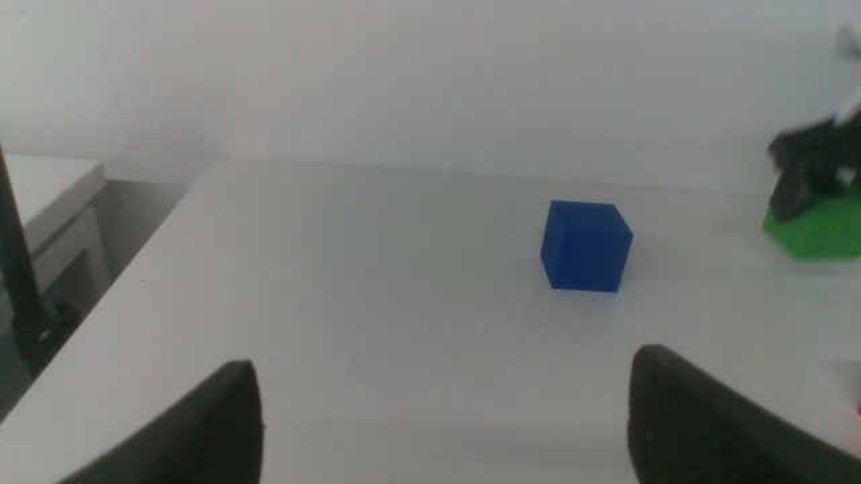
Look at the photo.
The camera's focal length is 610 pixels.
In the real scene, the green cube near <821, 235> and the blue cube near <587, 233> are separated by 17.4 centimeters, point to point.
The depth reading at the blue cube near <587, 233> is 43.6 centimeters.
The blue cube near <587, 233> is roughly 6.6 centimeters across.
